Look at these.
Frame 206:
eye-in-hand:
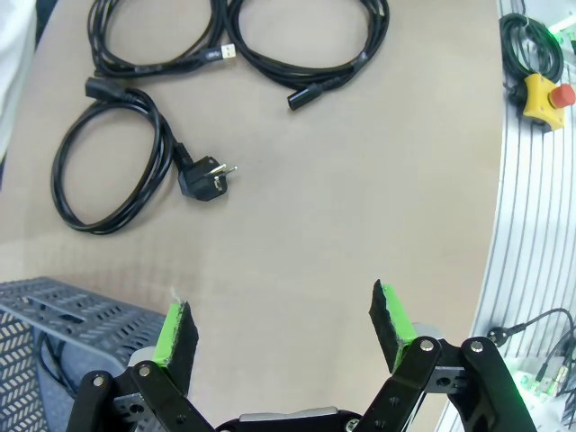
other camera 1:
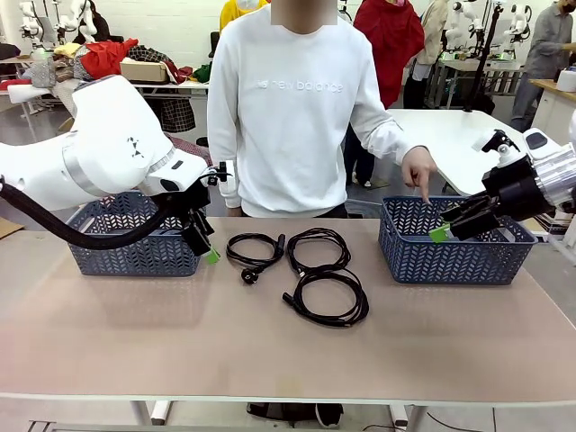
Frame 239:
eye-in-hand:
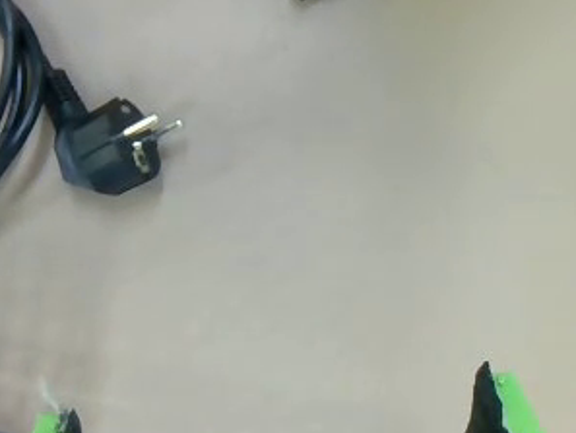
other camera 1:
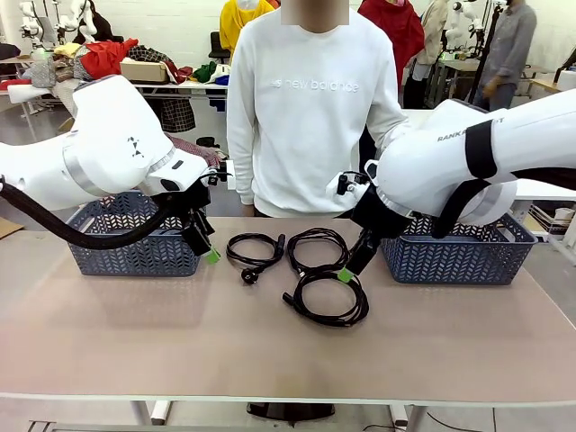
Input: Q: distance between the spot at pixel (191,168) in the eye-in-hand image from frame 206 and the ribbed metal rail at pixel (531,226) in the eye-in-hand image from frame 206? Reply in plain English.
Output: The ribbed metal rail at pixel (531,226) in the eye-in-hand image from frame 206 lies at a distance from the spot at pixel (191,168) in the eye-in-hand image from frame 206 of about 52.8 cm.
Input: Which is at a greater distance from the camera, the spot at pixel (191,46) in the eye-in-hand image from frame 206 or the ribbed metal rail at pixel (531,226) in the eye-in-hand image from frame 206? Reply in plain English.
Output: Comparing how far the spot at pixel (191,46) in the eye-in-hand image from frame 206 and the ribbed metal rail at pixel (531,226) in the eye-in-hand image from frame 206 are from the camera, the farther is the ribbed metal rail at pixel (531,226) in the eye-in-hand image from frame 206.
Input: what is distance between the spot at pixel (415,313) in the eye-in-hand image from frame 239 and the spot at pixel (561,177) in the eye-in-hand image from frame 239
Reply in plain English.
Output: The real-world distance between the spot at pixel (415,313) in the eye-in-hand image from frame 239 and the spot at pixel (561,177) in the eye-in-hand image from frame 239 is approximately 9.1 cm.
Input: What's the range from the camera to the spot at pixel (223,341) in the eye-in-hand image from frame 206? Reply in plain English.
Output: The estimated depth of the spot at pixel (223,341) in the eye-in-hand image from frame 206 from the camera is 30.8 cm.
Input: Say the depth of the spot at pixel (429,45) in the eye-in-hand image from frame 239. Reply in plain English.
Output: In camera coordinates, the spot at pixel (429,45) in the eye-in-hand image from frame 239 has a depth of 30.6 cm.
